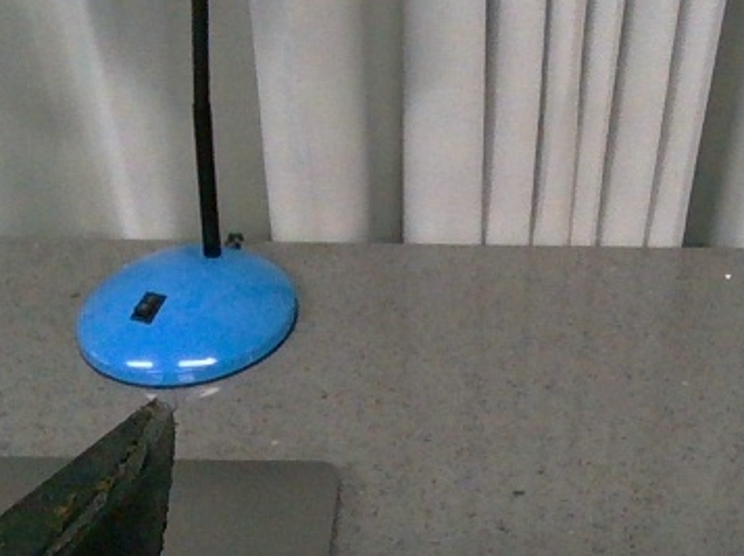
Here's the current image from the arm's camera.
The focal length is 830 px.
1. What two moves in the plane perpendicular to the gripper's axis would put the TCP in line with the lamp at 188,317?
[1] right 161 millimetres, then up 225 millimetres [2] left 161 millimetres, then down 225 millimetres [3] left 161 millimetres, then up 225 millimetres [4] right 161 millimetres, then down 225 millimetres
2
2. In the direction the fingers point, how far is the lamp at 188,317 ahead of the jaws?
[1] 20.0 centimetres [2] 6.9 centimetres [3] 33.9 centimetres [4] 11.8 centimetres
3
